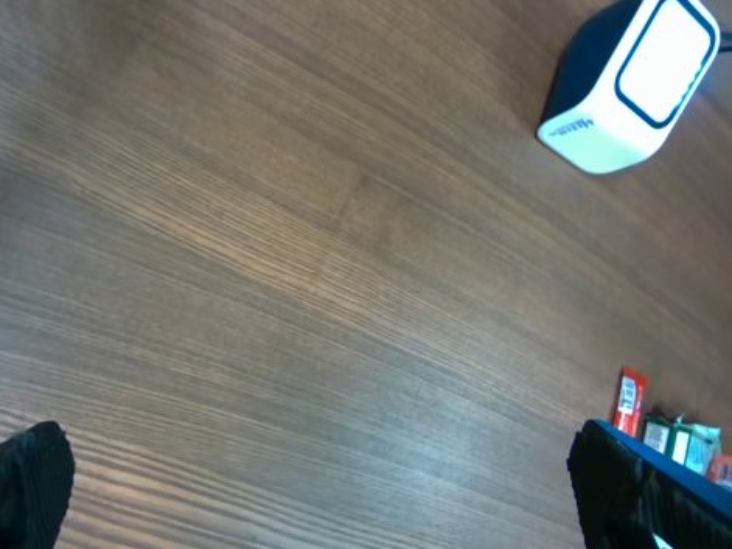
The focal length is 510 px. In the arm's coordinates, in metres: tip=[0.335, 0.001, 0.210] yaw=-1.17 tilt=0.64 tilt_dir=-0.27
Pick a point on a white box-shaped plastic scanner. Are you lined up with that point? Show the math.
White box-shaped plastic scanner: pixel (639, 56)
Where the gripper would land, going straight down: (164, 335)
Offset right in the picture ≈ 0.325 m
Offset up in the picture ≈ 0.202 m
Picture right, in the arm's axes = (cos(yaw), sin(yaw)) = (cos(-1.17), sin(-1.17)) = (0.390, -0.921)
Picture up, in the arm's axes = (-sin(yaw), cos(yaw)) = (0.921, 0.390)
Move = offset right * picture right + offset up * picture up = 0.325 * (0.390, -0.921) + 0.202 * (0.921, 0.390) = (0.313, -0.221) m
New position = tip + move = (0.335, 0.001) + (0.313, -0.221) = (0.648, -0.220) m
Length of the move = sqrt(0.313^2 + (-0.221)^2) = 0.383 m
Lined up (within 0.02 m)? 0.383 >= 0.02, so no
